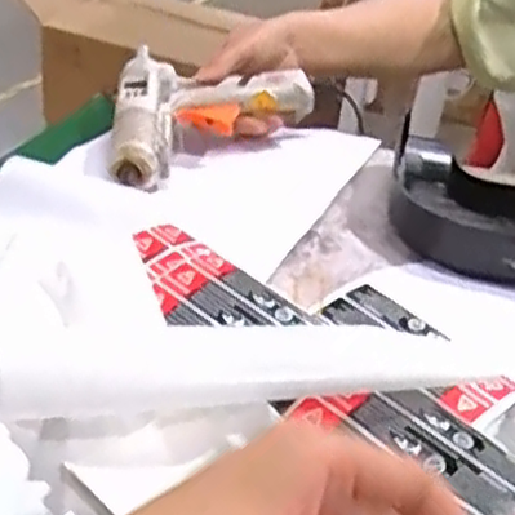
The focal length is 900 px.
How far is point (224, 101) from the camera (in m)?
0.697
